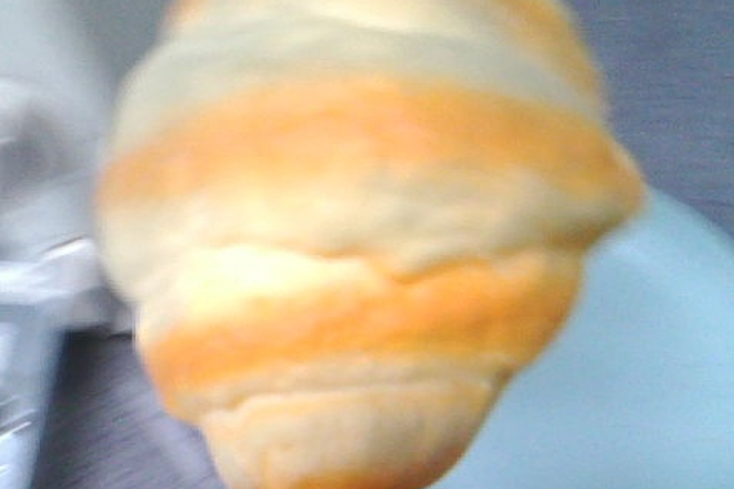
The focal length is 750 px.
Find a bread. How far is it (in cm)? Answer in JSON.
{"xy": [354, 259], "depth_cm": 9.8}
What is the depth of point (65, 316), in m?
0.331
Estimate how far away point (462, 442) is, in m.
0.105
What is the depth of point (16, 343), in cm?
32.0
